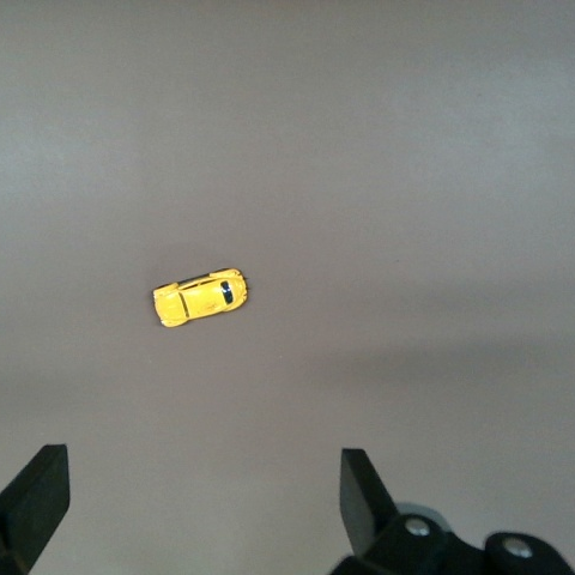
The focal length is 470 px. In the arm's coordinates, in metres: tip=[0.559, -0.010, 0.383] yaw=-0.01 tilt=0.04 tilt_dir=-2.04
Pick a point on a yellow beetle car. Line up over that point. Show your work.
Yellow beetle car: at (218, 292)
Spot straight below the gripper: (232, 294)
Gap right in the picture ~ -0.015 m
Gap up in the picture ~ 0.002 m
Picture right, in the arm's axes = (cos(yaw), sin(yaw)) = (cos(-0.01), sin(-0.01)) = (1.000, -0.010)
Picture up, in the arm's axes = (-sin(yaw), cos(yaw)) = (0.010, 1.000)
Move = gap right * picture right + gap up * picture up = -0.015 * (1.000, -0.010) + 0.002 * (0.010, 1.000) = (-0.015, 0.002) m
Target = tip + move = (0.559, -0.010) + (-0.015, 0.002) = (0.544, -0.008) m
Distance to move = sqrt((-0.015)**2 + 0.002**2) = 0.015 m
Lined up to begin with (within 0.02 m)? 0.015 < 0.02, so yes
